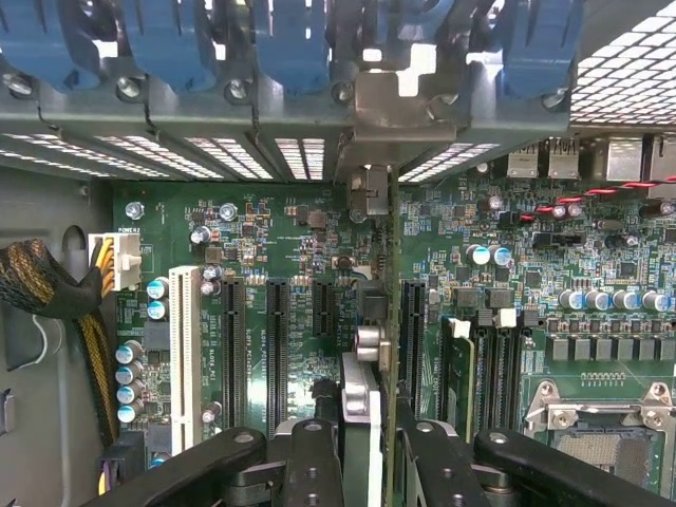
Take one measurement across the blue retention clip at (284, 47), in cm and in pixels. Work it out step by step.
True span ≈ 1.2 cm
Opposite edges: (257, 49), (328, 46)
Span in the image = √((328 - 257)² + (49 - 46)²) = 71 px
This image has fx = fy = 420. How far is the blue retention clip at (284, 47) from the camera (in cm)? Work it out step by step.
Depth = focal length · true span / span in the image = 420 · 1.2 / 71 = 7.1 cm
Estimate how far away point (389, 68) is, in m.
0.079
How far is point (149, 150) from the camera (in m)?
0.109
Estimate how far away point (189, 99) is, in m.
0.078
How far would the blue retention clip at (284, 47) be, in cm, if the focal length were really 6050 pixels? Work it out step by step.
Depth = focal length · true span / span in the image = 6050 · 1.2 / 71 = 102.3 cm
